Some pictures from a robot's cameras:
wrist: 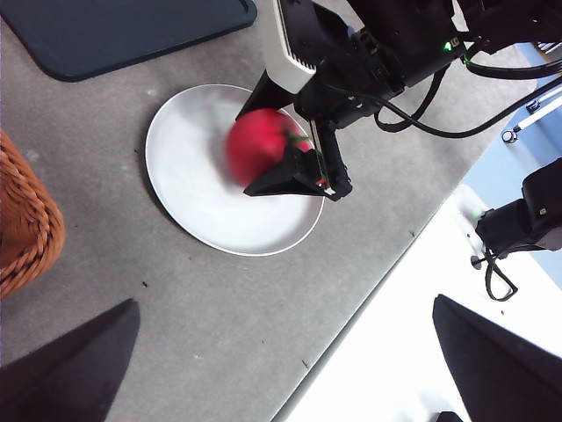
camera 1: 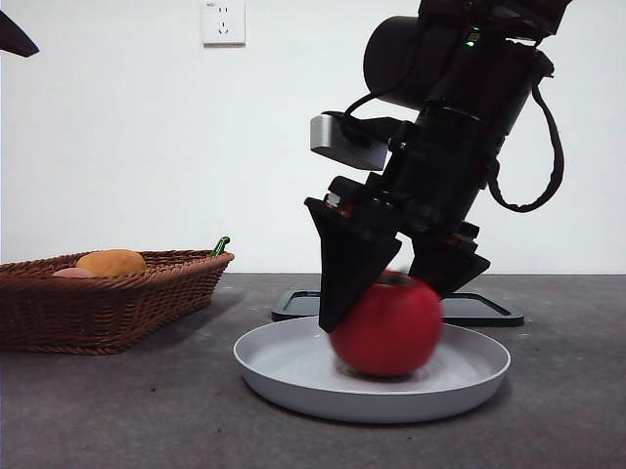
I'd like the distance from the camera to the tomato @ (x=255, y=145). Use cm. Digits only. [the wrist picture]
34.5
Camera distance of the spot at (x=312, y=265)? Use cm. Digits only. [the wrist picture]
40.9
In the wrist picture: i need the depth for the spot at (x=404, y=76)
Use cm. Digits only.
28.7
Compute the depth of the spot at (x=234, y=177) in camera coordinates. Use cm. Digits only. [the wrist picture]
39.9
